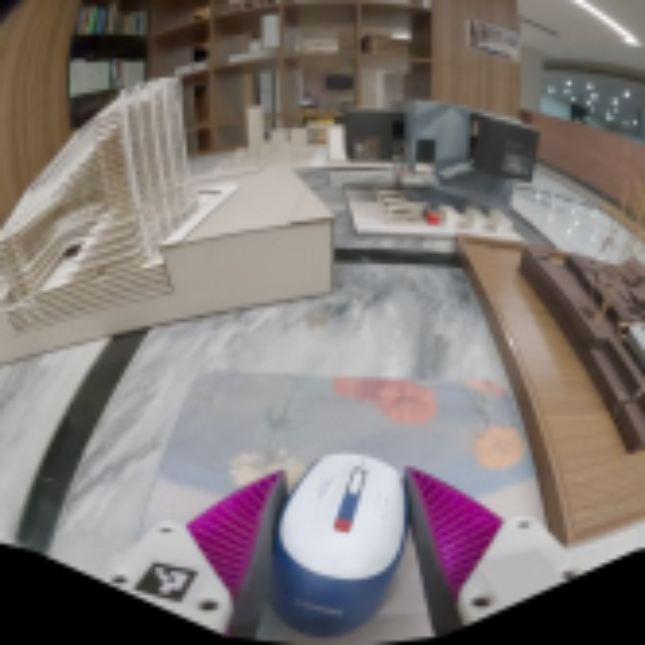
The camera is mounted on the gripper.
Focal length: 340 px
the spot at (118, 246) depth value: 27 cm
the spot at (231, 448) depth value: 21 cm
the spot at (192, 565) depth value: 7 cm
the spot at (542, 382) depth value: 24 cm
